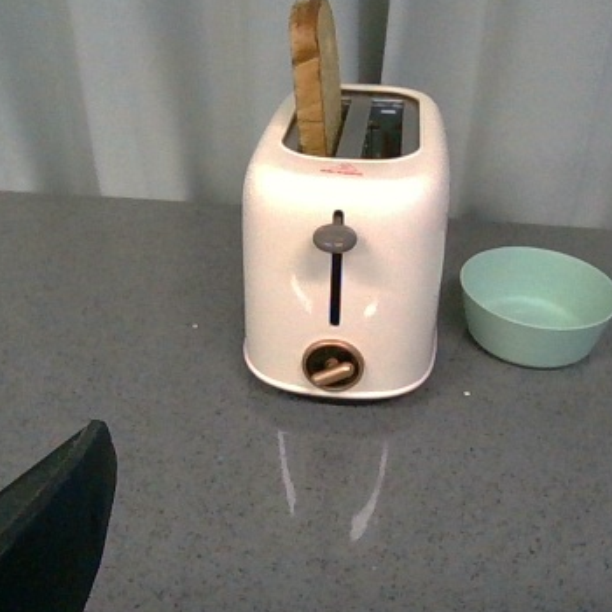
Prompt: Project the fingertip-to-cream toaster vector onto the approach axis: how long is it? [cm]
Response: 27.6

